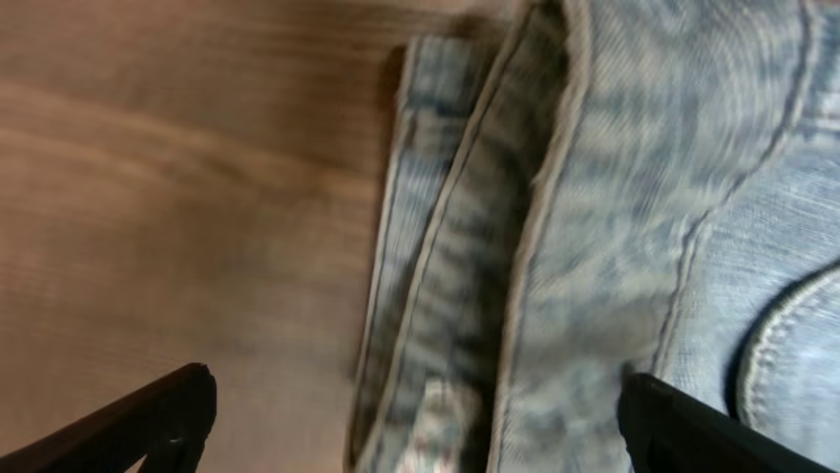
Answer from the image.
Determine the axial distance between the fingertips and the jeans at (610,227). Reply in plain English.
The jeans at (610,227): 2.4 inches.

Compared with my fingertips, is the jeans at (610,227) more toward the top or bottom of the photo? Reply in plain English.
The jeans at (610,227) is closer to the top edge than the fingertips.

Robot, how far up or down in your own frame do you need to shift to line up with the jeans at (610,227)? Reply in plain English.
0.4 inches up in the tool frame.

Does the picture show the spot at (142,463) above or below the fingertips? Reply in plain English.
The spot at (142,463) appears below the fingertips in the picture.

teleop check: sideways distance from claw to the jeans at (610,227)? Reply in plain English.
For the jeans at (610,227): 2.6 inches right.

